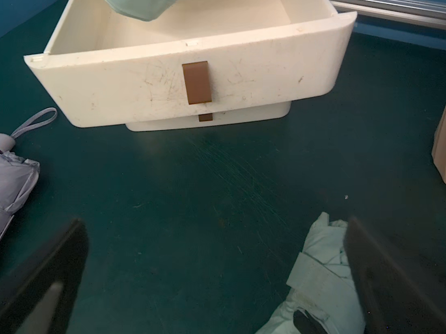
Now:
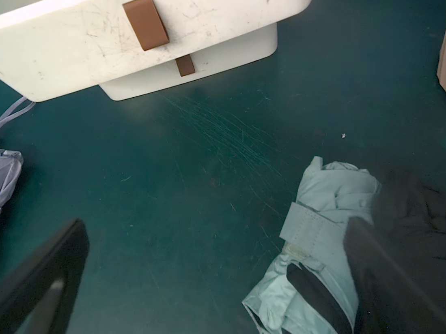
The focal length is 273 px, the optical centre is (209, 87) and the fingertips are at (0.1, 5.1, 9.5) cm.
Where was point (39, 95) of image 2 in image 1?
[84, 122]
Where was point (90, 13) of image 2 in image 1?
[154, 66]
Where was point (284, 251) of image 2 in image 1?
[290, 298]
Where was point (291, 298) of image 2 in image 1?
out of view
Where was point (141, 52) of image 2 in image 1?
[183, 104]
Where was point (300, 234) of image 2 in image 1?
[306, 283]
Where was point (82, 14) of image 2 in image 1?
[147, 65]
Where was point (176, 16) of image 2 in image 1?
[221, 80]
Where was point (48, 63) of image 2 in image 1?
[103, 97]
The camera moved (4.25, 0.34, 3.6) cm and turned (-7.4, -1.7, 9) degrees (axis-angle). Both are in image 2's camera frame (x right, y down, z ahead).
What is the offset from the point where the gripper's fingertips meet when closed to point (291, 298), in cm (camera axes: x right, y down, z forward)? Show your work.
Match in image 1: out of view, so can't triangulate
Depth by eye: about 19.6 cm
Right of the camera: about 5.9 cm
Down from the camera: about 14.2 cm
Offset = (right, down, depth) - fingertips = (5.9, 14.2, 19.6) - (0.1, 5.1, 9.5) = (5.8, 9.1, 10.1) cm
If I closed now, would that point be between the fingertips? no
